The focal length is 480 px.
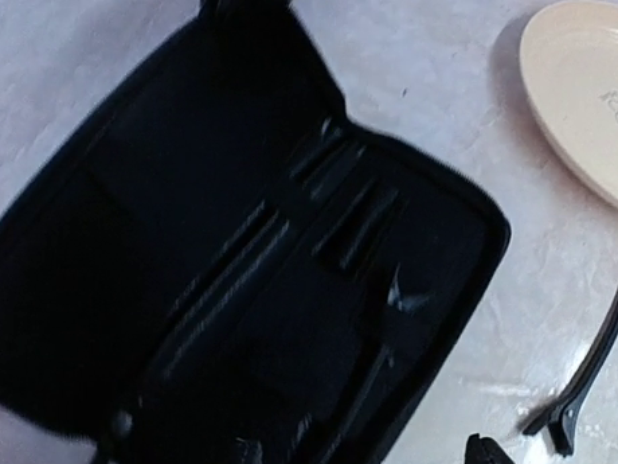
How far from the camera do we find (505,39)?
12.07 inches

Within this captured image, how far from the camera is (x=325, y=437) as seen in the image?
7.68 inches

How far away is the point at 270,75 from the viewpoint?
0.223 m

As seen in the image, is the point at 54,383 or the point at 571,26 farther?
the point at 571,26

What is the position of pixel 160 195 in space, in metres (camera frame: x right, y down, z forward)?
(-0.067, -0.016, 0.207)

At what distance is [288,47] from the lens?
22.2 centimetres

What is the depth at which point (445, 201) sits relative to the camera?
0.241 meters

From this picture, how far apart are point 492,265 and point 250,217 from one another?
0.124m

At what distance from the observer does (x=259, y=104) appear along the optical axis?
0.743 ft

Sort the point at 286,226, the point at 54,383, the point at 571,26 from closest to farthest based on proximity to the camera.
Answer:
the point at 54,383 → the point at 286,226 → the point at 571,26

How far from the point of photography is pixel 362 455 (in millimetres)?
190

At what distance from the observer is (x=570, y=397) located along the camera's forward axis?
0.654 feet

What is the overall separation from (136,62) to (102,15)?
7.5 centimetres

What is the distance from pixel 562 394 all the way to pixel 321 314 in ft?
0.424

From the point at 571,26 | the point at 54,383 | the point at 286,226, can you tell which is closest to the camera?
the point at 54,383

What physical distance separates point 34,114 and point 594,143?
1.251ft

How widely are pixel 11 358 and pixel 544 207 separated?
0.287 metres

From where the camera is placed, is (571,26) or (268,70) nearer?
(268,70)

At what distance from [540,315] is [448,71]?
16.8 centimetres

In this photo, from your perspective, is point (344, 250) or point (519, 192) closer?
point (344, 250)

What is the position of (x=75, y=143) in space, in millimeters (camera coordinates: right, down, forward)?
(-96, -36, 177)

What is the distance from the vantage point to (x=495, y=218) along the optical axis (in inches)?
9.26

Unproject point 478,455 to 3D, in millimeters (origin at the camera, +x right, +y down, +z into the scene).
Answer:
(32, 44, 81)
